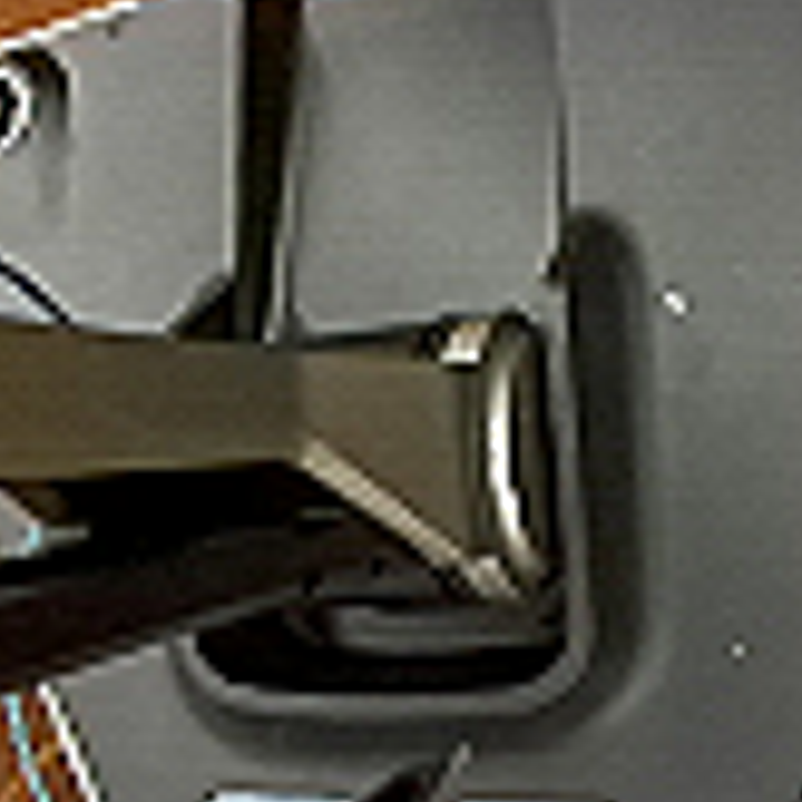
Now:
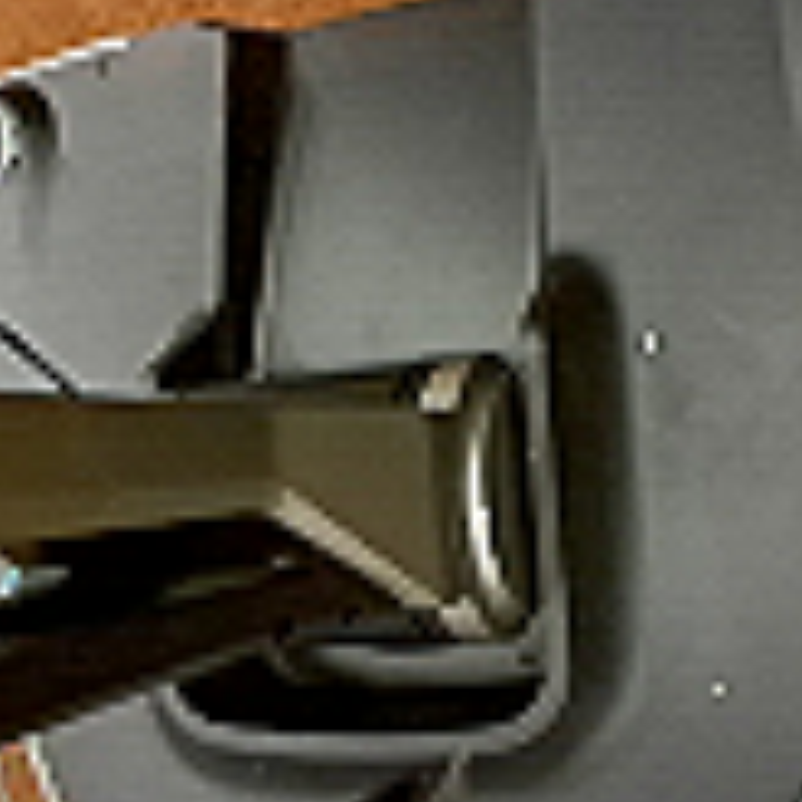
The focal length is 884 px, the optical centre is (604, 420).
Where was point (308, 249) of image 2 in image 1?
[321, 219]
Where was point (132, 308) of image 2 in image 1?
[143, 269]
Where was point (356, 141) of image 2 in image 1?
[375, 110]
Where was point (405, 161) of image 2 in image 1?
[423, 135]
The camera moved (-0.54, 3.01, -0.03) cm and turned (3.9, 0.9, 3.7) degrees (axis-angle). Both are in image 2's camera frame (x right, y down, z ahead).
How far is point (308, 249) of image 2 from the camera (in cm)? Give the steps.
Same point in image 1: (321, 219)
Lens distortion: small
Corrected for the turn = (321, 219) rotated by (-3.9, -0.9, -3.7) degrees = (299, 299)
Shift in y = 299 - 249 = 50 px
Pixels from centre = 299 - 420 = -121 px
Depth = (focal length × move down - pixels from centre × move ahead) / shift = (884 × 3.01 - (-121) × (-0.03)) / 50 = (2660.84 - 3.63) / 50 = 2657.21 / 50 = 53.1 cm
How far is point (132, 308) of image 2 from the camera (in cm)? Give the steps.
Same point in image 1: (143, 269)
Lens distortion: small
Corrected for the turn = (143, 269) rotated by (-3.9, -0.9, -3.7) degrees = (122, 360)
Shift in y = 360 - 308 = 52 px
Pixels from centre = 360 - 420 = -60 px
Depth = (focal length × move down - pixels from centre × move ahead) / shift = (884 × 3.01 - (-60) × (-0.03)) / 52 = (2660.84 - 1.8) / 52 = 2659.04 / 52 = 51.1 cm
